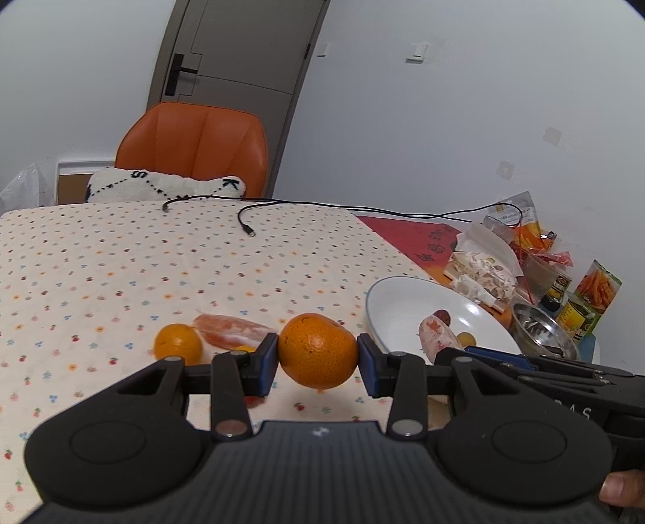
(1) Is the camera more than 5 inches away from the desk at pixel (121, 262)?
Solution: Yes.
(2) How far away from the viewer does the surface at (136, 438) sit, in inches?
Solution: Roughly 1.9 inches.
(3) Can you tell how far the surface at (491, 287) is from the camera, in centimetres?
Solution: Roughly 46.4 centimetres.
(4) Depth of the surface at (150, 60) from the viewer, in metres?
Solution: Roughly 1.061 metres.
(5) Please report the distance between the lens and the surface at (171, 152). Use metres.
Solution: Roughly 0.783 metres.
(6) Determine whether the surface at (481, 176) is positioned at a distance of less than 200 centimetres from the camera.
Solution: Yes.
